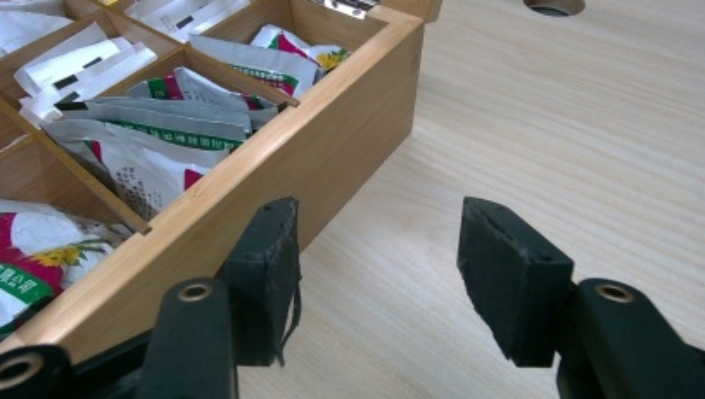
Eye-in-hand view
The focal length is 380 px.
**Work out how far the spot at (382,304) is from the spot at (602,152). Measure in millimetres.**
162

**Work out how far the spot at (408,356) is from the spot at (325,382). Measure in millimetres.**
37

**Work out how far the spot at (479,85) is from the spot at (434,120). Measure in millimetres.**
49

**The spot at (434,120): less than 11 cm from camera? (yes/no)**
No.

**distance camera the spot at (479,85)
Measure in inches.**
10.4

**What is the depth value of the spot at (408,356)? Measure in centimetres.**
16.1

